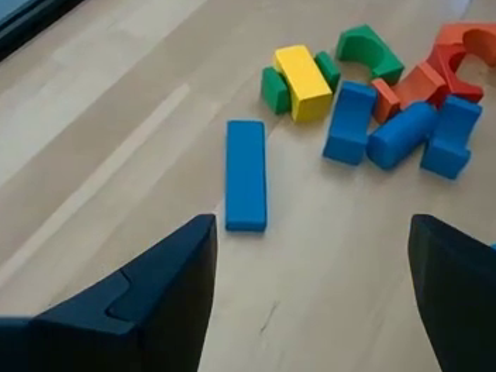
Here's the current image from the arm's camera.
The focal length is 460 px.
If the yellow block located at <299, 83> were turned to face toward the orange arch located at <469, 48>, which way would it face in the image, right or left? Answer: Right
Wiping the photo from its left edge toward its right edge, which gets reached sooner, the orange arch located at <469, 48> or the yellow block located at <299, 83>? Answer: The yellow block
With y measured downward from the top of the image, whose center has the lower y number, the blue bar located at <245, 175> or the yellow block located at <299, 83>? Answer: The yellow block
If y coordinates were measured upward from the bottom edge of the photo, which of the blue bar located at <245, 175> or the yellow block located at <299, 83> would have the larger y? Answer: The yellow block
